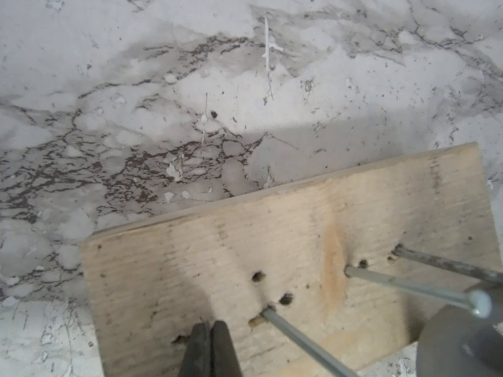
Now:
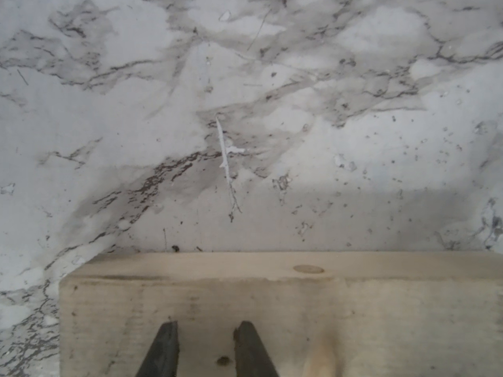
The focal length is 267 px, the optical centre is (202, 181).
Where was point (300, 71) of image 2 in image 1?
[331, 6]
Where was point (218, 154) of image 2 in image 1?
[262, 45]
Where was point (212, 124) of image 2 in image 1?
[261, 20]
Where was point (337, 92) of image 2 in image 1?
[353, 31]
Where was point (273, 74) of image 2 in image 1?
[311, 0]
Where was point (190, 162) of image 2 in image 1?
[238, 44]
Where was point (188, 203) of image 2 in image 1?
[230, 78]
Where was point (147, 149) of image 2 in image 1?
[204, 19]
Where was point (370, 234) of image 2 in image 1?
[362, 146]
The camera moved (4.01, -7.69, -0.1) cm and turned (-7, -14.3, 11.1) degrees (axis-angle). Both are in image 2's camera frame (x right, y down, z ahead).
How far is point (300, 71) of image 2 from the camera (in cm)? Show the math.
Same point in image 1: (331, 6)
Lens distortion: small, but non-square pixels can throw off triangulation
Depth: about 11.5 cm
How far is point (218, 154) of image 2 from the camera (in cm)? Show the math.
Same point in image 1: (262, 45)
Lens distortion: small, but non-square pixels can throw off triangulation
Depth: about 11.8 cm
